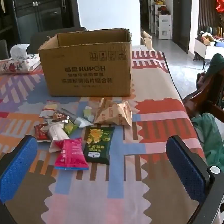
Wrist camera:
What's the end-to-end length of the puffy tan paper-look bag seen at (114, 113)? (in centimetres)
Maybe 7.6 cm.
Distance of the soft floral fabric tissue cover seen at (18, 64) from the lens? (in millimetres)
Roughly 590 mm from the viewpoint.
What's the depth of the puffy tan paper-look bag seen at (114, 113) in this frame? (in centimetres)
Maybe 32.1 cm.
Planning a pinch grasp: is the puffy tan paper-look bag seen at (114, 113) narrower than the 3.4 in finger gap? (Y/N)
Y
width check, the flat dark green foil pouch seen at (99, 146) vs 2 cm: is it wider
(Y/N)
Y
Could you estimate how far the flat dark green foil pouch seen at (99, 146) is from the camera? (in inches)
Approximately 10.8 in.
